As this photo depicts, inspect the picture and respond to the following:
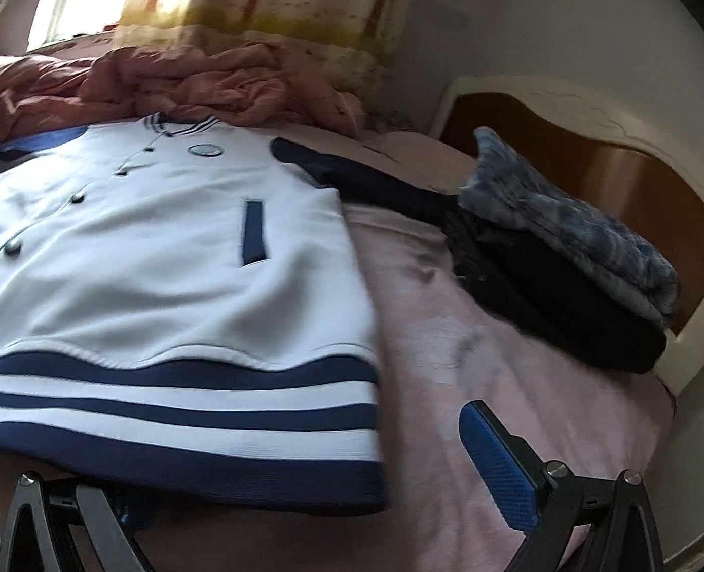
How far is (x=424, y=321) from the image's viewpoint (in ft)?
0.724

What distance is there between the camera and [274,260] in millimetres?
180

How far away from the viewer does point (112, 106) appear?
51.3cm

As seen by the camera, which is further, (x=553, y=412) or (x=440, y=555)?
(x=553, y=412)

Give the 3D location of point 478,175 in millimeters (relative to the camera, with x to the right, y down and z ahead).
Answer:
(115, -100, 252)

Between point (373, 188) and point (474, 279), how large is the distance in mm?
227

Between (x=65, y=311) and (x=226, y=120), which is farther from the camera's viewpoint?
(x=226, y=120)

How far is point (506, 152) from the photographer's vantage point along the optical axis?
0.952 feet

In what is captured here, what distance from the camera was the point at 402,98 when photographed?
124.7 centimetres

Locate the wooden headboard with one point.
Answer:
(635,173)

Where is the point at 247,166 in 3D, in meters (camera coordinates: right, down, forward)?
(-0.149, -0.176, 0.410)

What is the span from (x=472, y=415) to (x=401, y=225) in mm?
307

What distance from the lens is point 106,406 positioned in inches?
3.09

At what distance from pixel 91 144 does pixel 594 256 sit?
29.09 inches

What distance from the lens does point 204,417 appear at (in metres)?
0.085

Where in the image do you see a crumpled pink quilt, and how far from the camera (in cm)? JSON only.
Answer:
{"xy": [179, 82], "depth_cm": 59.4}

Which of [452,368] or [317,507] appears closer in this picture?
[317,507]

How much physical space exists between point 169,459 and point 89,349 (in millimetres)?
84

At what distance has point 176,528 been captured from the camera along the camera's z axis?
7.1 centimetres
